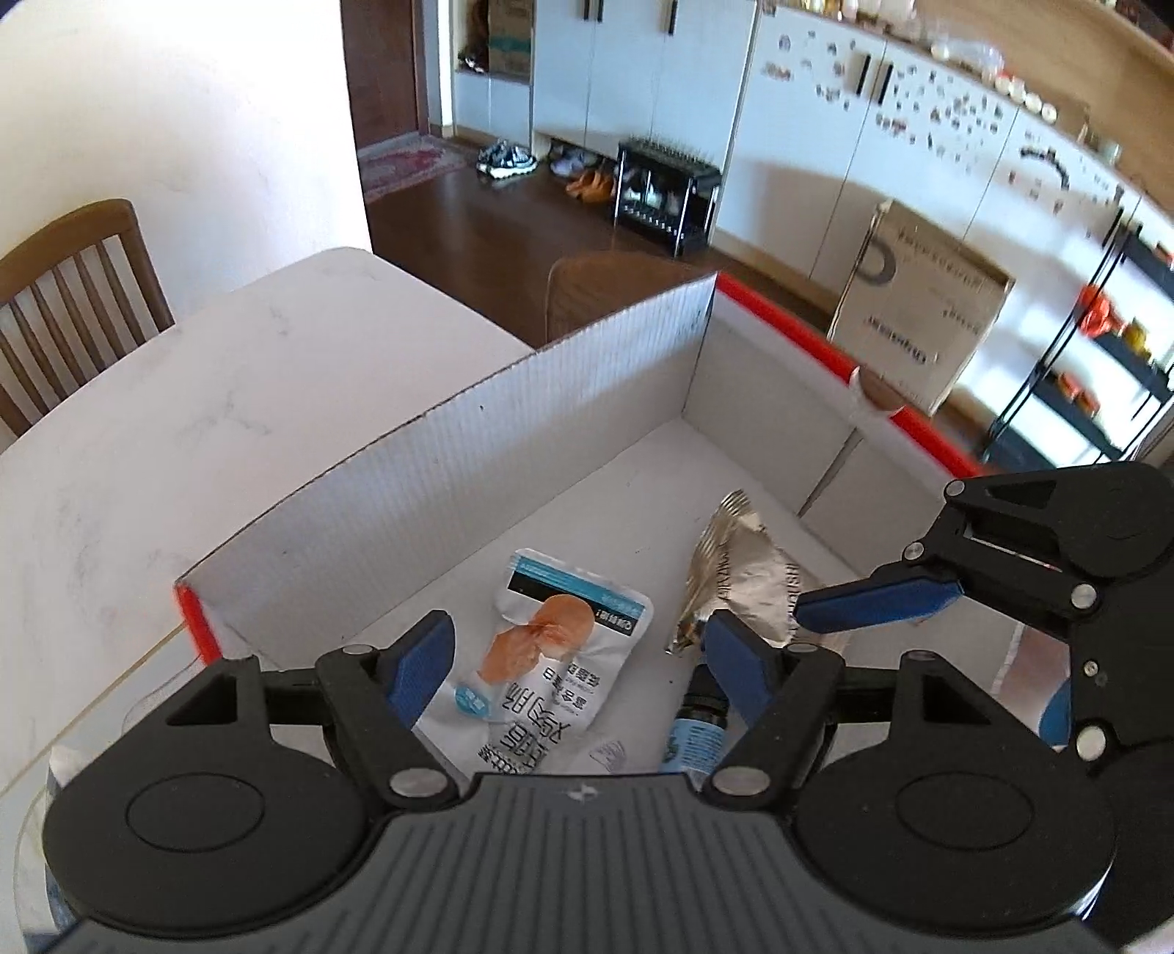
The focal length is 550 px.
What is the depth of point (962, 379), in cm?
143.1
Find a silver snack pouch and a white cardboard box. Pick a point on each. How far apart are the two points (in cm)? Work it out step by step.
Silver snack pouch: at (544, 677), depth ≈ 23.3 cm
White cardboard box: at (596, 452), depth ≈ 30.2 cm
Offset across the image ≈ 10.6 cm
Depth offset = 30.2 - 23.3 = 6.9 cm
Distance = √(offset across the image² + depth offset²) = √(10.6² + 6.9²) = 12.6 cm
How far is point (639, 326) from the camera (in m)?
0.25
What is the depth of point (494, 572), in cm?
27.6
